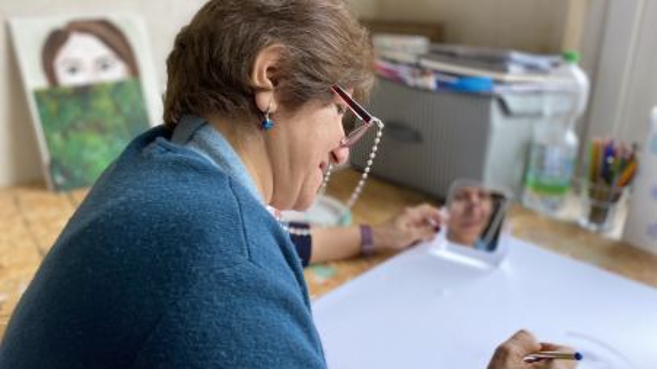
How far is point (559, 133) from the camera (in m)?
1.205
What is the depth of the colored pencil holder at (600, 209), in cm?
113.2
